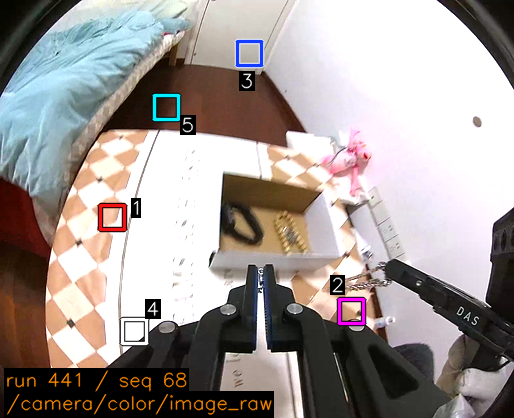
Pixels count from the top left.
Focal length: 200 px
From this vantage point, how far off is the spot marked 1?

24.4 cm

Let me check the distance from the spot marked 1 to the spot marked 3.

238.2 cm

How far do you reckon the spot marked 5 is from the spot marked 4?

138.4 cm

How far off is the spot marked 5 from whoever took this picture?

110.6 cm

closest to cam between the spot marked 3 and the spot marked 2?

the spot marked 2

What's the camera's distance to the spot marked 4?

18.3 cm

